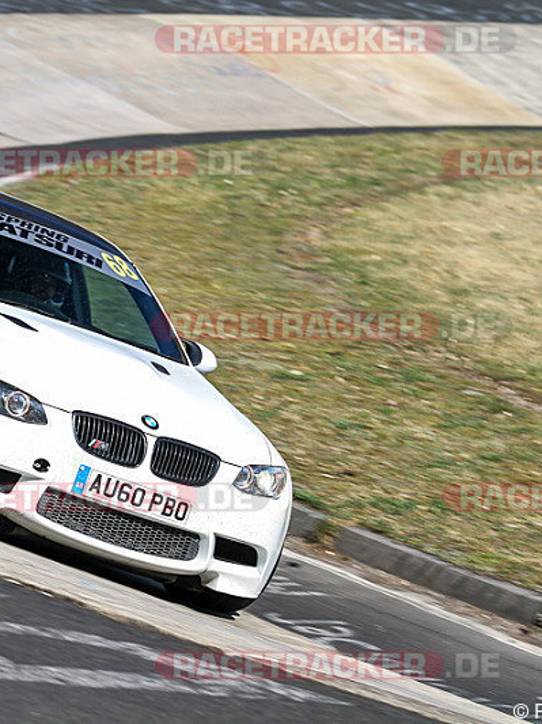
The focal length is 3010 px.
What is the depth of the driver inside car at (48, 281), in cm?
1551.6
